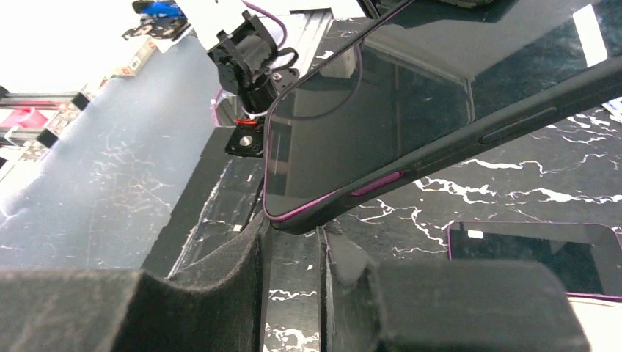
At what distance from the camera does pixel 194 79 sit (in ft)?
2.127

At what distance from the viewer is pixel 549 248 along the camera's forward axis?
0.303 metres

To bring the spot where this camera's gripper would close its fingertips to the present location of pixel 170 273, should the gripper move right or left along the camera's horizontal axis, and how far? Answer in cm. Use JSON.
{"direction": "left", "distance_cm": 16.8}

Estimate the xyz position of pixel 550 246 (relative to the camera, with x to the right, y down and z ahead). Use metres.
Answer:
(0.231, 0.065, 0.304)

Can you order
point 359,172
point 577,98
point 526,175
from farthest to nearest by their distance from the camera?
1. point 526,175
2. point 359,172
3. point 577,98

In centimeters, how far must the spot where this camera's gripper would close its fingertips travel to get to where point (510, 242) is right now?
26.9

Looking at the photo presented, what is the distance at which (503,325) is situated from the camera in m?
0.030

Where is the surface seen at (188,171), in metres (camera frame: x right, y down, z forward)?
(-0.192, -0.011, 0.495)

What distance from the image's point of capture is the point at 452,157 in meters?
0.090

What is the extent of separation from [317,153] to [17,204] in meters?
0.691

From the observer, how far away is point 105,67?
73.6 centimetres

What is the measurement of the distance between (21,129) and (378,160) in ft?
2.863

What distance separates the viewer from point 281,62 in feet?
1.929

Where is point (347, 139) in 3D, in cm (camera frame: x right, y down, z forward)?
(1.3, -1.4, 11.3)

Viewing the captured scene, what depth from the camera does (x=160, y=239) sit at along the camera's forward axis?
43.2 centimetres

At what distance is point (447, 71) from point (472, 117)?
20 millimetres

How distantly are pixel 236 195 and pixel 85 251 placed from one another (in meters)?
0.236

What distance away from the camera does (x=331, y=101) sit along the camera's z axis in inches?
5.05

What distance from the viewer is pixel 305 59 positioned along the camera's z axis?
59.1cm

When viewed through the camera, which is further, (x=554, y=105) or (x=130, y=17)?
(x=130, y=17)

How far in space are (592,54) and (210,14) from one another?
41.3cm

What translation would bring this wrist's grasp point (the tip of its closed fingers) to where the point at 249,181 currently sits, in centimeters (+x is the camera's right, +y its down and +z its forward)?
(-8.2, -1.4, 30.7)

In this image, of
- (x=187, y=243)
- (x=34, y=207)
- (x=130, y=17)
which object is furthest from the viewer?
(x=130, y=17)

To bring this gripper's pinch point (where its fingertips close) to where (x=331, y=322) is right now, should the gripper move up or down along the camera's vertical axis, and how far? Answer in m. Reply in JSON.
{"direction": "down", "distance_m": 0.017}

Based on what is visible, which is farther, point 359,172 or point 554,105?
point 359,172

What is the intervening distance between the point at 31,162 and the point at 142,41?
1.172 feet
